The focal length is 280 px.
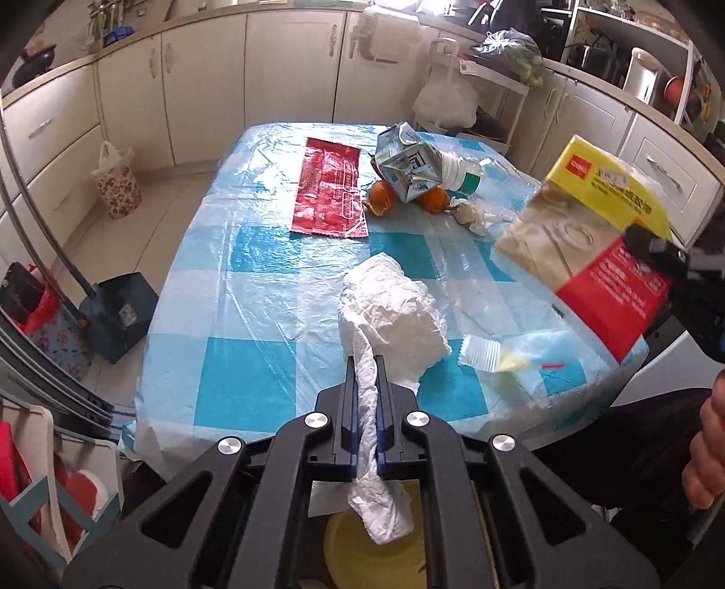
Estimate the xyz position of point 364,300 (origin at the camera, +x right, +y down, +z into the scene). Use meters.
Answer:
(0.002, 0.003, 0.137)

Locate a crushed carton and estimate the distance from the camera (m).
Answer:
[408,166], 0.220 m

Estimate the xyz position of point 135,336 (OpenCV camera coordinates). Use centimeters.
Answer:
(-57.5, 10.9, 53.7)

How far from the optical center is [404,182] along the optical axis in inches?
9.06

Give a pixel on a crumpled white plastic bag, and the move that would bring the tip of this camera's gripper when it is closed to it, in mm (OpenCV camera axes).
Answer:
(392,313), offset (15, -26, 0)

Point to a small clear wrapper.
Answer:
(494, 354)

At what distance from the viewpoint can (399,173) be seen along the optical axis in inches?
8.83

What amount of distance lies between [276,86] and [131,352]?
1.047m

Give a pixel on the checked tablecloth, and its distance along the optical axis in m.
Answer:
(254, 254), 0.206 m

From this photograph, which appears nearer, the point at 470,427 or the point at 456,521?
the point at 456,521

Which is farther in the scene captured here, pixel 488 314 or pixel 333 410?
pixel 488 314

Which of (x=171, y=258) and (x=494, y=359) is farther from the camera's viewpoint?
(x=171, y=258)

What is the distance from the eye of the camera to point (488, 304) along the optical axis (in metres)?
0.208

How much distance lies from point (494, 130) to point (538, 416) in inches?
43.61

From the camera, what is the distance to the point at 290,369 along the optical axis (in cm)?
15.0

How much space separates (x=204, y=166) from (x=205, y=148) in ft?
0.313

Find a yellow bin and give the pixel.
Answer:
[363,557]

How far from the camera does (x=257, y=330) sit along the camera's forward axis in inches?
6.41

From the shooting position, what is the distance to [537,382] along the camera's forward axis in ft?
0.535

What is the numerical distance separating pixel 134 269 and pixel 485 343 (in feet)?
3.262

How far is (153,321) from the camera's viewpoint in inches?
5.97

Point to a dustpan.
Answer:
(118, 313)

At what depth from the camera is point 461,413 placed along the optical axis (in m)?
0.145
